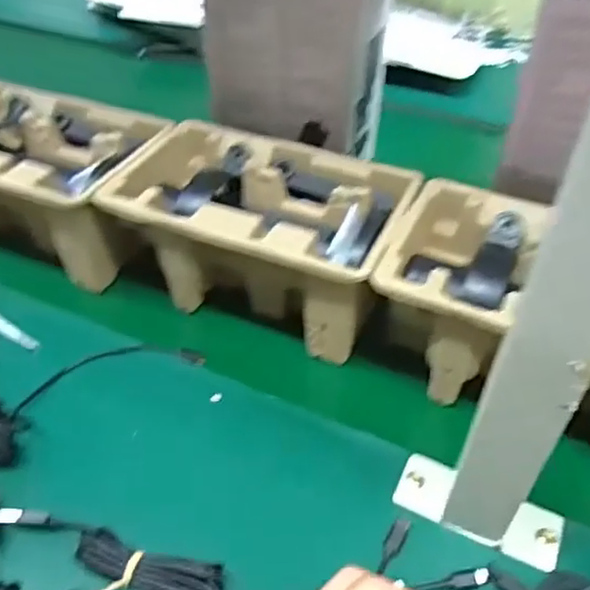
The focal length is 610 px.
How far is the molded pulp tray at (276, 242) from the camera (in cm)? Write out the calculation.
Opposite edges: (92, 198), (374, 293)
True size: about 25.0 cm
Size in pixels = sqrt((374 - 92)^2 + (293 - 198)^2) = 298 px
Depth = focal length * true size / size in pixels = 610 * 25.0 / 298 = 51.2 cm
